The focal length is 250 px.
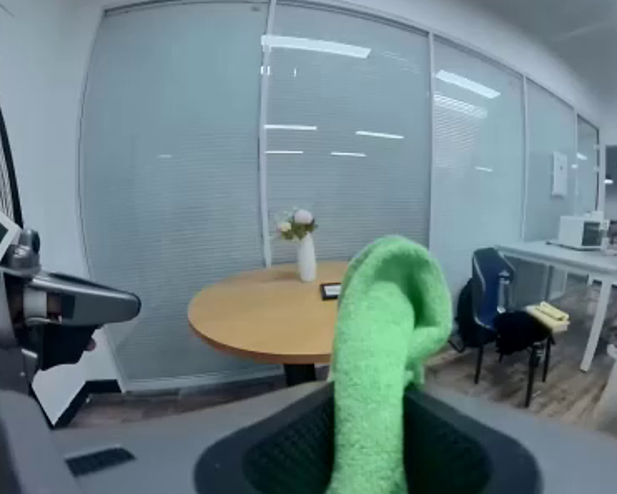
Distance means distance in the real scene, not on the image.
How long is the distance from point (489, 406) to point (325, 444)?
6.3 centimetres

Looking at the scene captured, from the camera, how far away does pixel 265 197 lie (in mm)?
1408

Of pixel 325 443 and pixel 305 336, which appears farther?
pixel 305 336

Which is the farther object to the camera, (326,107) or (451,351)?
(451,351)

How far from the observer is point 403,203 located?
1.557 meters

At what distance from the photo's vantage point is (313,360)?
0.517 metres

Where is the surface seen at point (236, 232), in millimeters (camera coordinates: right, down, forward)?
(-394, -82, 1416)

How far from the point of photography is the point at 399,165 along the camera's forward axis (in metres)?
1.513

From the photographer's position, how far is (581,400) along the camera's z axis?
74.3 centimetres

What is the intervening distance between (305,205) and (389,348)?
4.615 feet

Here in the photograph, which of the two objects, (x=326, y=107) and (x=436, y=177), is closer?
(x=326, y=107)

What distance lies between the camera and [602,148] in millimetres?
1886

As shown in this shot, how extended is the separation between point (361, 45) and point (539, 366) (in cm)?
248.6

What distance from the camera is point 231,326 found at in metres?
0.691

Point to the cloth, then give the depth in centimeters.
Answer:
(371,413), 7.7 centimeters

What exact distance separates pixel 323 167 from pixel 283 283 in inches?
29.25

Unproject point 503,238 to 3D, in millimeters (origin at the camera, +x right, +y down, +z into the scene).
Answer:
(1672, -92, 1757)

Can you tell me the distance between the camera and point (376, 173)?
4.917 ft

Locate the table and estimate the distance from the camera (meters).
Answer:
(258, 310), 0.802 meters
